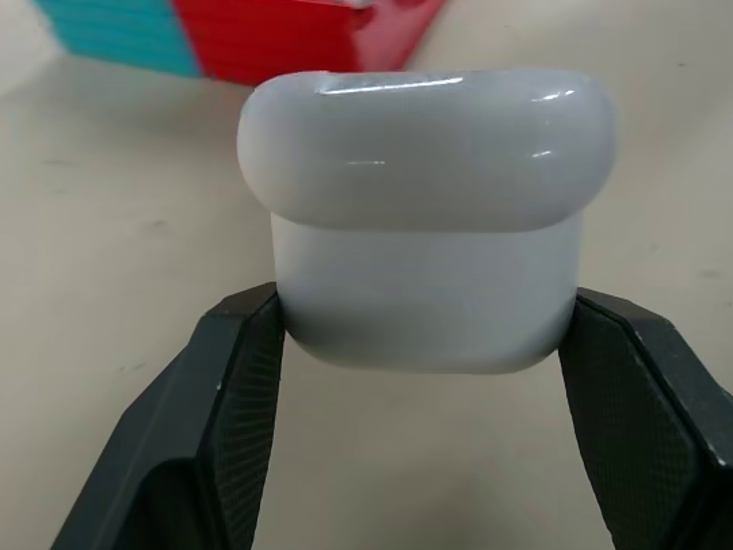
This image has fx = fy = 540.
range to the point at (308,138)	2.9 inches
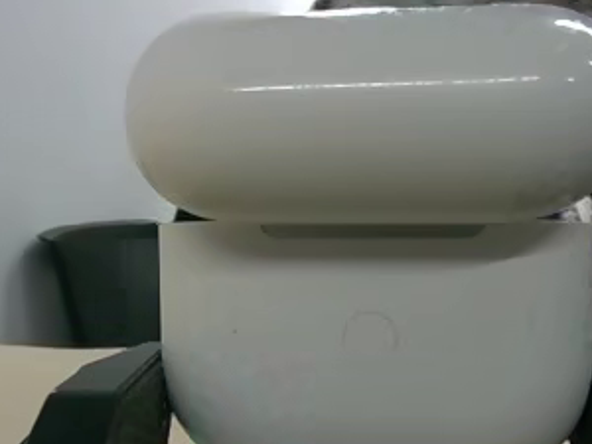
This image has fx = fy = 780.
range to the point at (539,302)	3.2 inches
